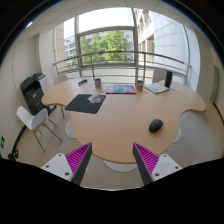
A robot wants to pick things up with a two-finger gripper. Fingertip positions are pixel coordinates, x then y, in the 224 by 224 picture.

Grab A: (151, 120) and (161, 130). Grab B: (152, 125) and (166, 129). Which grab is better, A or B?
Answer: A

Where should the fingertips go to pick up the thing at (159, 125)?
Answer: [[148, 124], [163, 127]]

